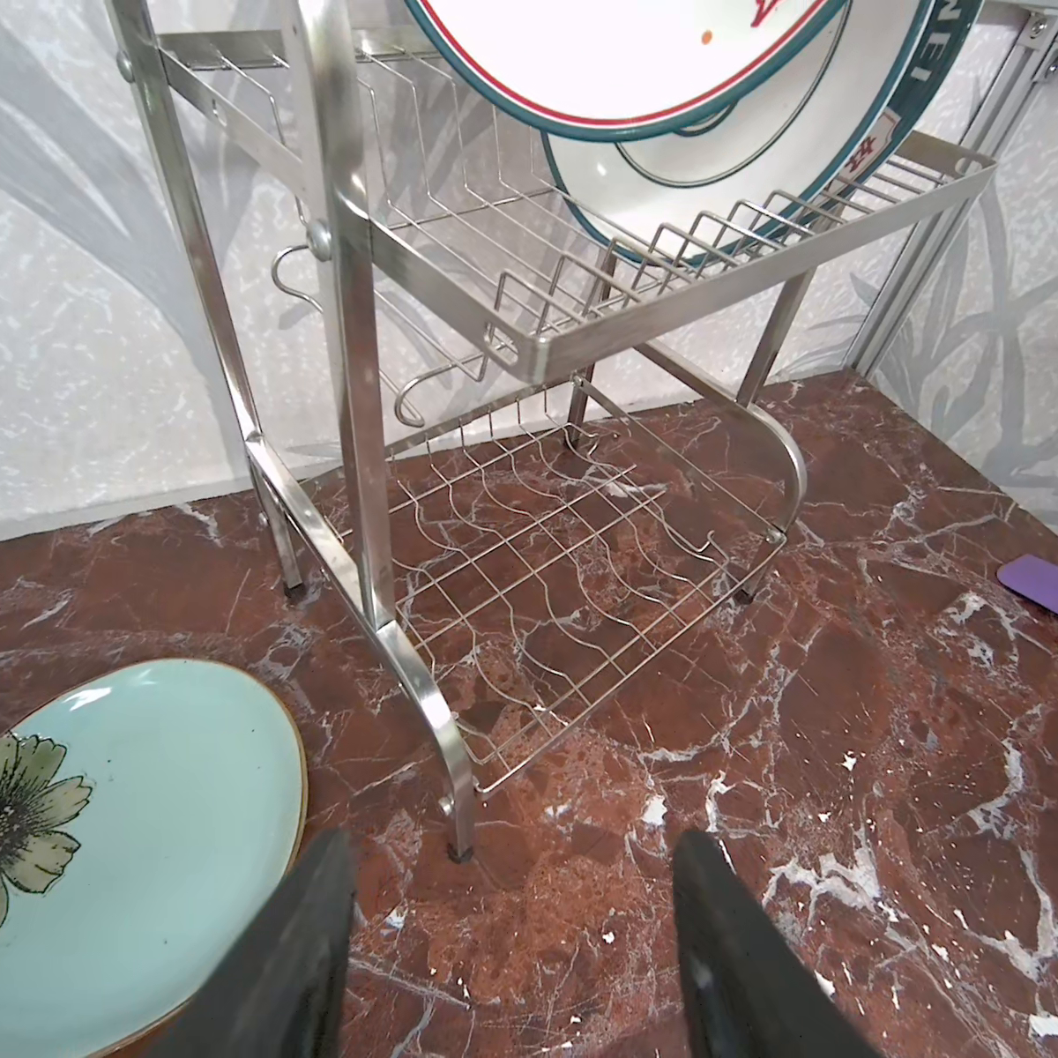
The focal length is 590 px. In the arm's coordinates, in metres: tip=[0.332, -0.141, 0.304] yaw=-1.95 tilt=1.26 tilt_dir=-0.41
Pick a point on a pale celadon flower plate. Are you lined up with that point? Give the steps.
Pale celadon flower plate: pixel (100, 860)
Where the gripper would land, going straight down: below the image
Error right in the image ≈ -0.210 m
Error up in the image ≈ 0.089 m
Image right, in the arm's axes = (cos(yaw), sin(yaw)) = (cos(-1.95), sin(-1.95)) = (-0.370, -0.929)
Image up, in the arm's axes = (-sin(yaw), cos(yaw)) = (0.929, -0.370)
Move = error right × image right + error up × image up = -0.210 × (-0.370, -0.929) + 0.089 × (0.929, -0.370) = (0.160, 0.162) m
Goal = tip + move = (0.332, -0.141) + (0.160, 0.162) = (0.492, 0.021) m
Length of the move = √(0.160² + 0.162²) = 0.228 m
Lined up (within 0.02 m)? 0.228 ≥ 0.02, so no
